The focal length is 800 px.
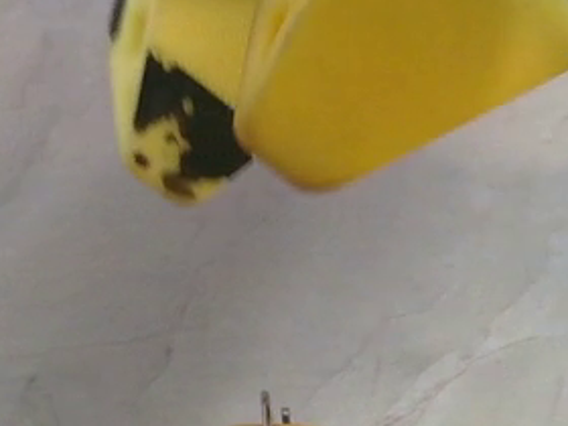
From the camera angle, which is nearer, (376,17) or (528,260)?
(376,17)

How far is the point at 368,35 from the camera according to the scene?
3.32 inches

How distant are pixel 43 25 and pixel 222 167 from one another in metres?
0.46

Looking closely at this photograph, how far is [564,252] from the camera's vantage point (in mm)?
345

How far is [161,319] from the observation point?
334 mm

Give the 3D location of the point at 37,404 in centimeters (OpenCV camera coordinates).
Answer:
(-9.4, 7.3, 30.5)

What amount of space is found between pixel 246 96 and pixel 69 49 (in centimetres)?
45.3

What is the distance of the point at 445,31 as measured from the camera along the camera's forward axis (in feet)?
0.28

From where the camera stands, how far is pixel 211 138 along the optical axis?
134 millimetres

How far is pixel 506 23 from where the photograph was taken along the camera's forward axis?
0.272 ft

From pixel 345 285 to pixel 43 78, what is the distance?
10.13 inches

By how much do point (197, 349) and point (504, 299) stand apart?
0.13 m

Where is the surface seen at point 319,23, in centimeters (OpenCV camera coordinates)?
(0.4, -2.0, 8.4)

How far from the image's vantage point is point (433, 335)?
1.039ft

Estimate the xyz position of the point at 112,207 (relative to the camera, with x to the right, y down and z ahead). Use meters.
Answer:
(-0.084, -0.003, 0.391)

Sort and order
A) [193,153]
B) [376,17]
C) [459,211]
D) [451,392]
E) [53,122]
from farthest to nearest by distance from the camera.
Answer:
1. [53,122]
2. [459,211]
3. [451,392]
4. [193,153]
5. [376,17]

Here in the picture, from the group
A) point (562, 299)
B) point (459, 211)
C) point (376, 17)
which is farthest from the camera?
point (459, 211)

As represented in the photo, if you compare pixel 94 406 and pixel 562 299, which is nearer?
pixel 94 406

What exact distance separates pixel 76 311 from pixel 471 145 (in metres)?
0.21

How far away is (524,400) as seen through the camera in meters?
0.29

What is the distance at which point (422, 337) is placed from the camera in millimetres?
316

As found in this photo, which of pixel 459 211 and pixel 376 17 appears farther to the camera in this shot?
pixel 459 211

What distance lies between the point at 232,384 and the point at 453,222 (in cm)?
12.8
